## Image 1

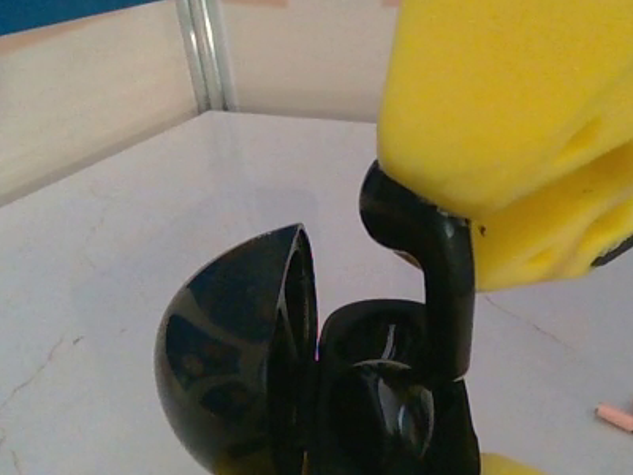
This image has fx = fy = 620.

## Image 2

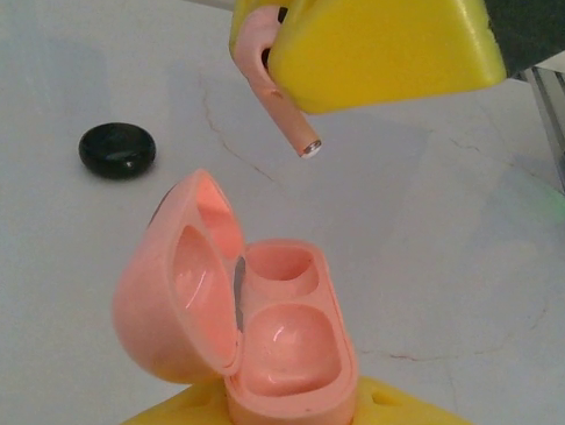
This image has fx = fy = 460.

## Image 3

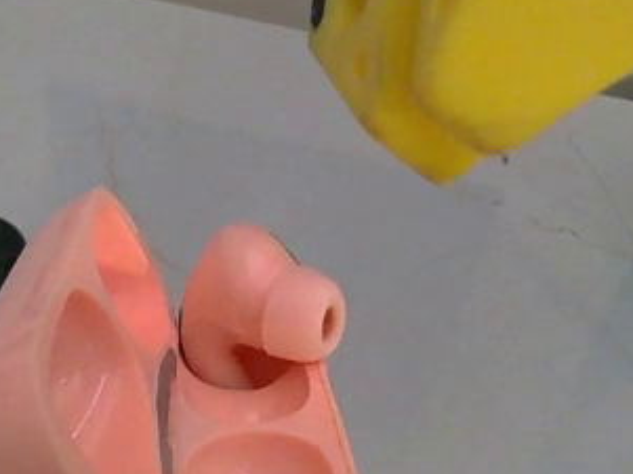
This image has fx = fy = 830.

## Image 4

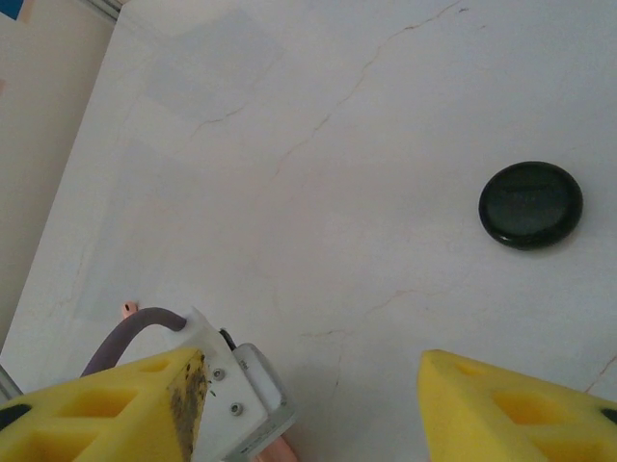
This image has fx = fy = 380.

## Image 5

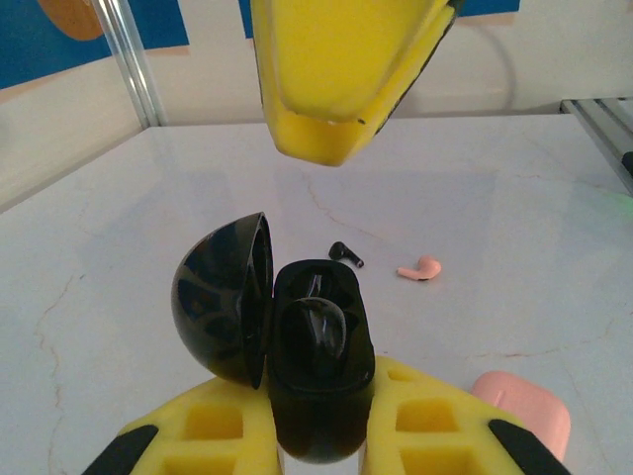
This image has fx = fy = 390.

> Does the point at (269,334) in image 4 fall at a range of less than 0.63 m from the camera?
yes
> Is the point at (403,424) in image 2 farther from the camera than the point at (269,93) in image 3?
no
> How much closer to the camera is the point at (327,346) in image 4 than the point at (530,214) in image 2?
0.065 m
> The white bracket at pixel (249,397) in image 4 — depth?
roughly 0.170 m
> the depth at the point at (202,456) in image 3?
roughly 0.084 m
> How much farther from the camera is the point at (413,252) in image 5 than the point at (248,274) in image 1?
0.247 m
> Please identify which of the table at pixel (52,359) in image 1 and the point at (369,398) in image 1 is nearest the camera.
the point at (369,398) in image 1
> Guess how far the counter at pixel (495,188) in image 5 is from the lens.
roughly 0.389 m
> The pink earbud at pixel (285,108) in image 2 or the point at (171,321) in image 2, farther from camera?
the pink earbud at pixel (285,108) in image 2
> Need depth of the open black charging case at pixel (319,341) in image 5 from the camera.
roughly 0.067 m
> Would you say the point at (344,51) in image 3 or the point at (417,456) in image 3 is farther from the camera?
the point at (417,456) in image 3
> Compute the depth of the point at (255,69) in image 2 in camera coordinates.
roughly 0.091 m
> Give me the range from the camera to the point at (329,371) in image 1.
roughly 0.080 m
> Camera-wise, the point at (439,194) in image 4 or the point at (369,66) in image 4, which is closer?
the point at (439,194) in image 4
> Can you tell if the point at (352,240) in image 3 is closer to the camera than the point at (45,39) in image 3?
yes
